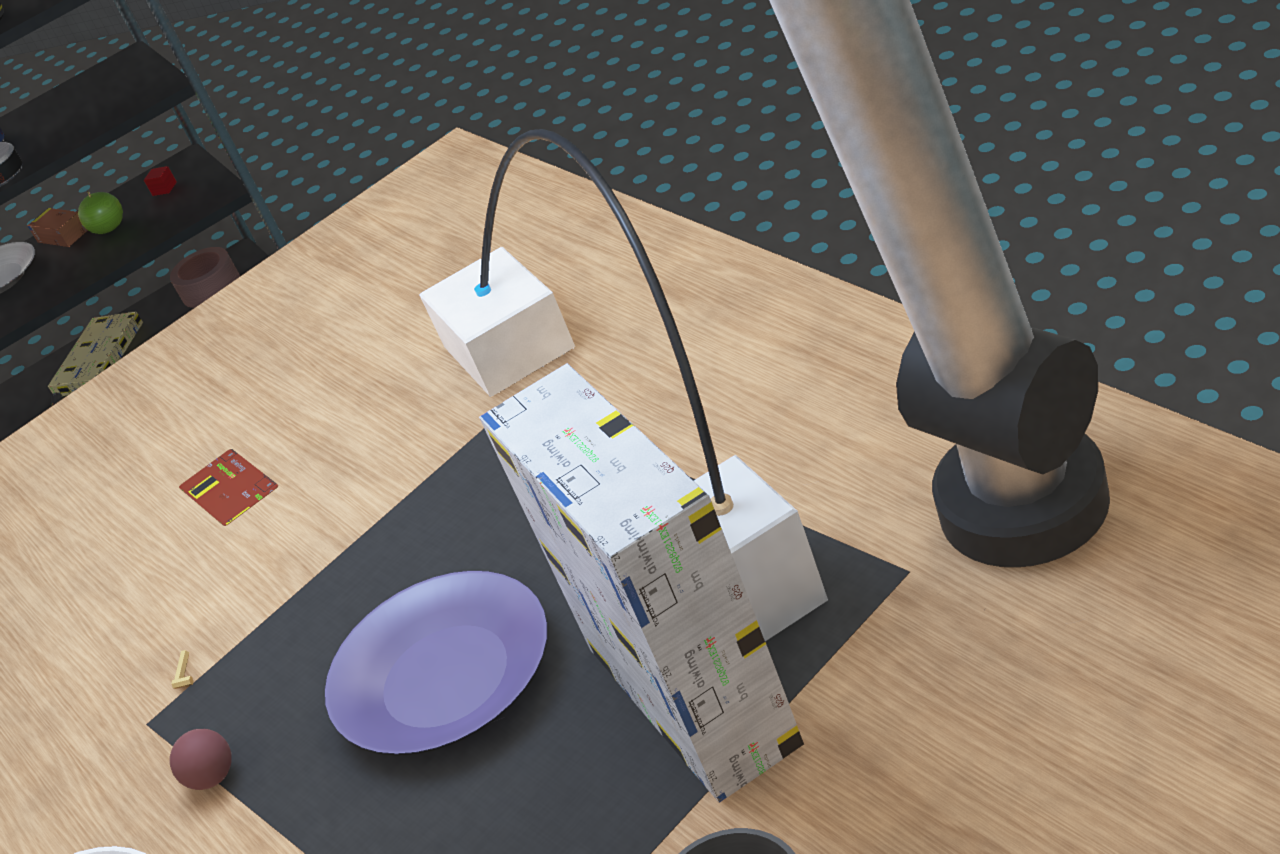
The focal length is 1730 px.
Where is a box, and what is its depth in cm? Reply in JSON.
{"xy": [646, 577], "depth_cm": 90.0}
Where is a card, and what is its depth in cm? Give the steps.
Pixel: (228, 487)
Edges: (201, 506), (254, 467)
Size in the image = √((254 − 201)² + (506 − 467)²) = 66 px
Actual size ≈ 5.3 cm
Depth = focal length × actual size / size in the image = 1730 × 5.3 / 66 = 138.9 cm
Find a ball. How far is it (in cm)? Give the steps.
Pixel: (200, 759)
Edges: (170, 759), (231, 759)
Size in the image = 231 − 170 = 61 px
Actual size ≈ 3.9 cm
Depth = focal length × actual size / size in the image = 1730 × 3.9 / 61 = 110.6 cm
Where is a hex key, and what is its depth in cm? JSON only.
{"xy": [181, 672], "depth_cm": 123.6}
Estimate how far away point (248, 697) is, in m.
1.20
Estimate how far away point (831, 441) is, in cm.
122.0
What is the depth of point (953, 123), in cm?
89.7
